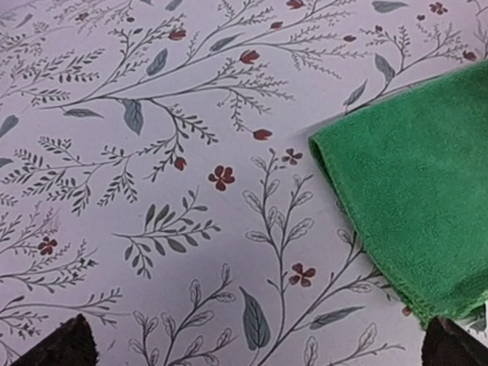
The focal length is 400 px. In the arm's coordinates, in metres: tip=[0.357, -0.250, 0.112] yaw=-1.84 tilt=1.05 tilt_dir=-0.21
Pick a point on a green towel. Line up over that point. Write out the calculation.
Green towel: at (444, 173)
Spot straight below the gripper: (282, 364)
Gap right in the image ~ 0.101 m
Gap up in the image ~ 0.100 m
Image right, in the arm's axes = (cos(yaw), sin(yaw)) = (cos(-1.84), sin(-1.84)) = (-0.266, -0.964)
Image up, in the arm's axes = (-sin(yaw), cos(yaw)) = (0.964, -0.266)
Move = gap right * image right + gap up * image up = 0.101 * (-0.266, -0.964) + 0.100 * (0.964, -0.266) = (0.070, -0.124) m
Target = tip + move = (0.357, -0.250) + (0.070, -0.124) = (0.427, -0.374) m
Length of the move = sqrt(0.070**2 + (-0.124)**2) = 0.142 m
Already lined up (within 0.02 m)? 0.142 >= 0.02, so no
